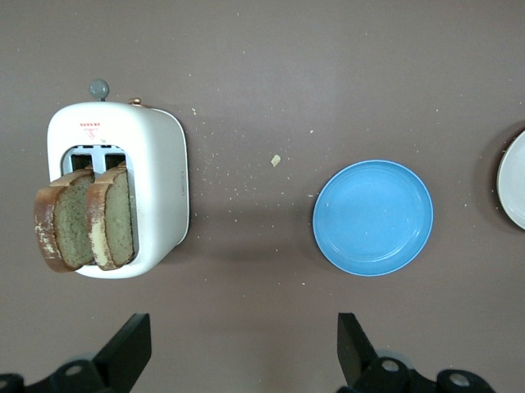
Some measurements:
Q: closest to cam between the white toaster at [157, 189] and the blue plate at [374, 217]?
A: white toaster
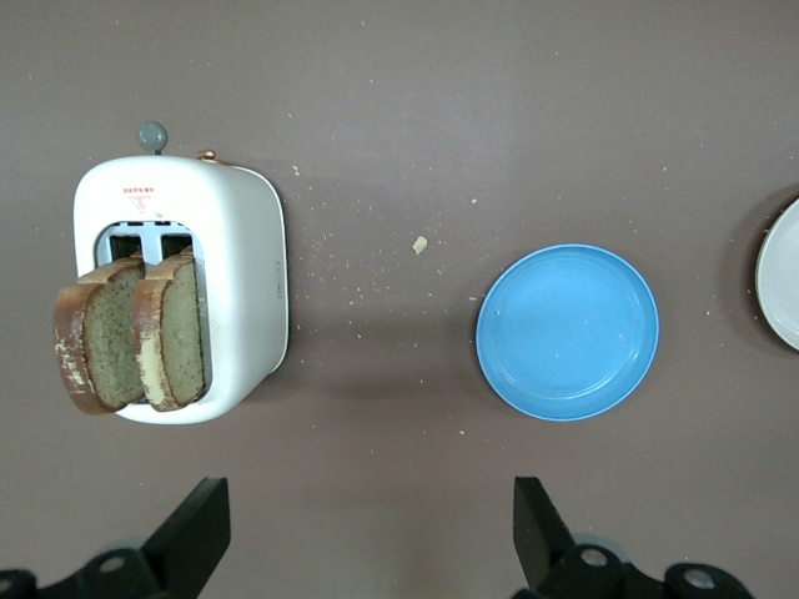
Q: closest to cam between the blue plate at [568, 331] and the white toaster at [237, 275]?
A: white toaster
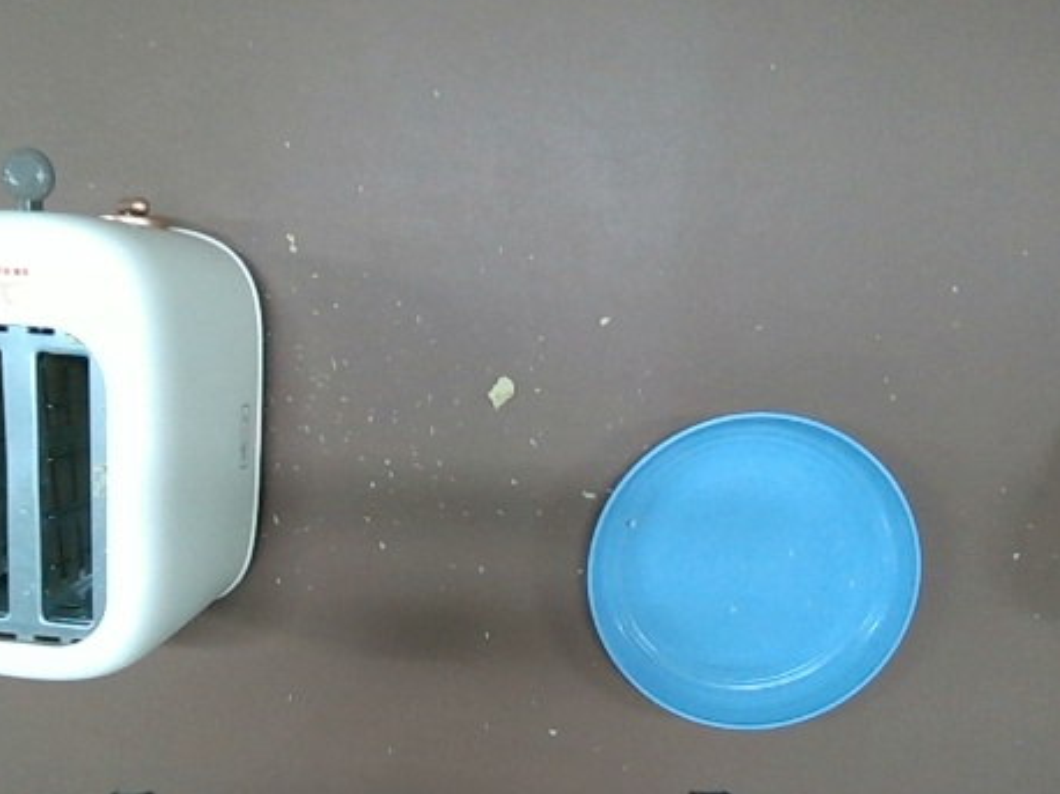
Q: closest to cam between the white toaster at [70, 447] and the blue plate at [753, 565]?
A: white toaster
